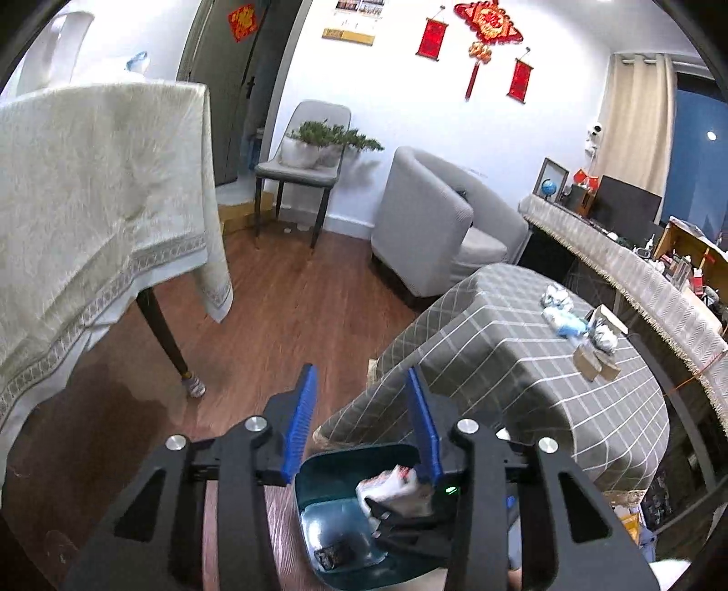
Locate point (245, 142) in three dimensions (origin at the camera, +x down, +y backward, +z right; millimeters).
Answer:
(-1524, -2195, -1118)

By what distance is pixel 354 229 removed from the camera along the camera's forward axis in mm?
1780

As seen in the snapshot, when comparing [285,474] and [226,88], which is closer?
[285,474]

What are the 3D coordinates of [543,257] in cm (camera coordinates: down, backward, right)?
(-29.1, -154.9, 119.8)

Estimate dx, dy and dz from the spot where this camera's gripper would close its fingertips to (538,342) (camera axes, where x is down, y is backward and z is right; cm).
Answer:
(1.8, -17.4, 22.6)

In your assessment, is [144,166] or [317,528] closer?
[144,166]

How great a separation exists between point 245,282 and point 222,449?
1.146m

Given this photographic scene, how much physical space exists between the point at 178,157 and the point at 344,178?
4.812 feet

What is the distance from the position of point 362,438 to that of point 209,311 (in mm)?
386

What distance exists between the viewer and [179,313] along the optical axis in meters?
0.857

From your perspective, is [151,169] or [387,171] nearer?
[151,169]

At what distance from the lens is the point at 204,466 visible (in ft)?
0.201

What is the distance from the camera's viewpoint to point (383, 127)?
4.686 feet

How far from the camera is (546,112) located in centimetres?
123.8

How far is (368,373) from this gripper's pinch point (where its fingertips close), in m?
0.783

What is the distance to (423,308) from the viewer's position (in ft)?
4.259

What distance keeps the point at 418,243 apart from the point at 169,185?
3.240ft

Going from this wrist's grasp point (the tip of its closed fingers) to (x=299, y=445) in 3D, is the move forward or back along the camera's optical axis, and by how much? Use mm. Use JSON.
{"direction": "back", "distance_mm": 48}

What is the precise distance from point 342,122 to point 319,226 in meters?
0.660

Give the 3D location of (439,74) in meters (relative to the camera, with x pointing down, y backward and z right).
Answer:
(-1.353, -1.210, 0.462)

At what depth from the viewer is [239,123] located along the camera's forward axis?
6.540 feet

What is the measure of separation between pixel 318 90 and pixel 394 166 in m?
0.762

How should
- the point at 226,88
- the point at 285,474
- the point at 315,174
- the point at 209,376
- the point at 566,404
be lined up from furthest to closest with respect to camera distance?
the point at 226,88
the point at 315,174
the point at 209,376
the point at 566,404
the point at 285,474

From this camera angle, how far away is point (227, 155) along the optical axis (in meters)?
2.081

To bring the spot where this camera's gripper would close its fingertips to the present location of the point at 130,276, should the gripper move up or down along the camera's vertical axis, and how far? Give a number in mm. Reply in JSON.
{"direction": "up", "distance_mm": 67}

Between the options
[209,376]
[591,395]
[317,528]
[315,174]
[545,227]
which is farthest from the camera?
[545,227]

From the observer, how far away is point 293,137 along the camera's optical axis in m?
1.163
